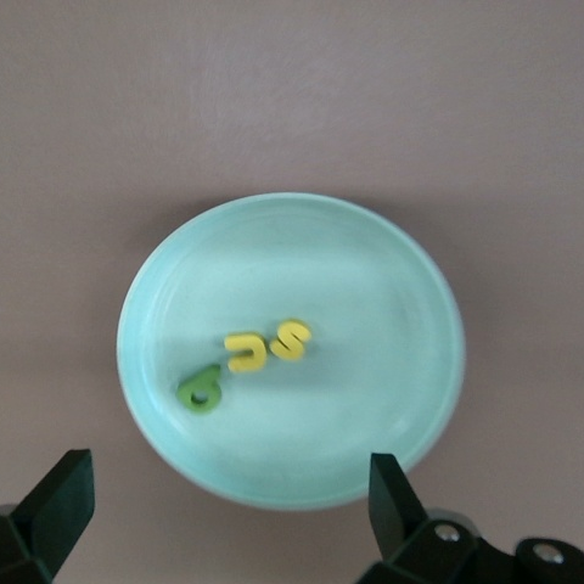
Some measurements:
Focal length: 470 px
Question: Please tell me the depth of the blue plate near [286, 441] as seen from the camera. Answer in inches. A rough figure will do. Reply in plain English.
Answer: In camera coordinates, the blue plate near [286, 441] has a depth of 12 in.

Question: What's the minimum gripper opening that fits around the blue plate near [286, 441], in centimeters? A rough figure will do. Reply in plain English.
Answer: The width across the blue plate near [286, 441] works out to 20 cm.

